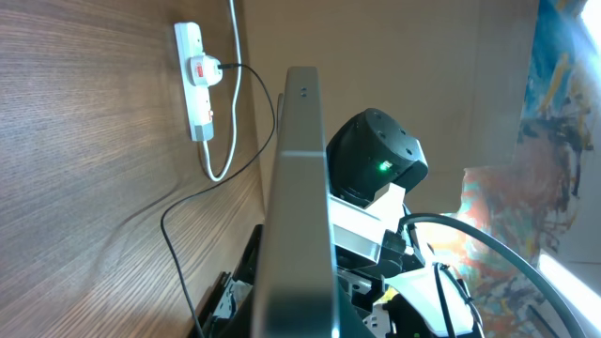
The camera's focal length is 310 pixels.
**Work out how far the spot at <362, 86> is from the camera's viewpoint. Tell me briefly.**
Roughly 0.875 m.

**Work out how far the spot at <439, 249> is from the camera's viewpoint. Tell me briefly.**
Roughly 2.604 m.

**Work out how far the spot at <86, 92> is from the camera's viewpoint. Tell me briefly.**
Roughly 0.326 m.

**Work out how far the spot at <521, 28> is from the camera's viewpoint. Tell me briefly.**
Roughly 0.795 m.

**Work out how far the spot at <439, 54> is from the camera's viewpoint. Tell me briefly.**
Roughly 0.830 m.

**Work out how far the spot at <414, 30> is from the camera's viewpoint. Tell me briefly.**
Roughly 0.819 m.

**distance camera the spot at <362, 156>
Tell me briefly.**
Maybe 0.231 m.

